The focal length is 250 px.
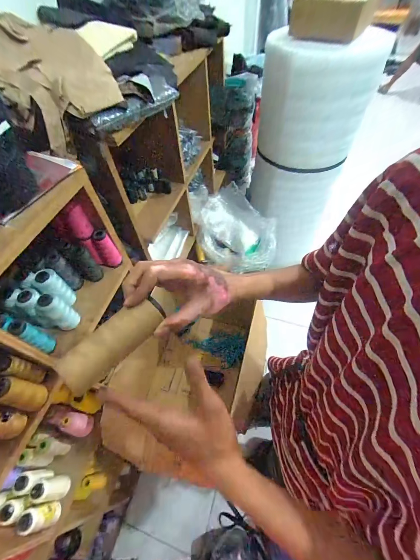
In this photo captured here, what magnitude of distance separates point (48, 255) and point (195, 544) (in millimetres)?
1323

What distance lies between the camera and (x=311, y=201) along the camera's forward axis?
4.622 ft

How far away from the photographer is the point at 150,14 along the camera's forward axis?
0.768m

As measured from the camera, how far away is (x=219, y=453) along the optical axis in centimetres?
26.9

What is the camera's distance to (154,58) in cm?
75.2

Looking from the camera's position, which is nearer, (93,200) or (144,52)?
(93,200)

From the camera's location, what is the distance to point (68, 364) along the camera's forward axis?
0.242 m

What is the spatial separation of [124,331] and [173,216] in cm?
89.7

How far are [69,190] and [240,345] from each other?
0.829 metres

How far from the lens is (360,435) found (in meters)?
0.274

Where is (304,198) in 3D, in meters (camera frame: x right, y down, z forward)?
(0.524, -0.453, 1.388)

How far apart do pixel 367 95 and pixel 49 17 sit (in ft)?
3.727

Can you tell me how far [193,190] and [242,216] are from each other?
28.0 cm

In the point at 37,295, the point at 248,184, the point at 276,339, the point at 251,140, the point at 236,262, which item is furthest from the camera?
the point at 248,184

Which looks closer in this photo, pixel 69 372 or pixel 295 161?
pixel 69 372

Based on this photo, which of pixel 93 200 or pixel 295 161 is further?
pixel 295 161

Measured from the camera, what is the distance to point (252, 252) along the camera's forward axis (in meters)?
1.168

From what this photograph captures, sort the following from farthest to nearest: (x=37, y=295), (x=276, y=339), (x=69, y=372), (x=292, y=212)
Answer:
1. (x=292, y=212)
2. (x=276, y=339)
3. (x=37, y=295)
4. (x=69, y=372)

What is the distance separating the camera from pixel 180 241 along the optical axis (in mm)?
1180

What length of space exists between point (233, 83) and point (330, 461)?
1458 mm

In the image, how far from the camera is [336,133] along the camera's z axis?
1093 millimetres

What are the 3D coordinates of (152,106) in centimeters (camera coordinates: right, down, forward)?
(-13.9, -41.9, 60.8)

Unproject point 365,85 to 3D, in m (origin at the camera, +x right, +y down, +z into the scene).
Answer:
(0.614, -0.765, 0.989)
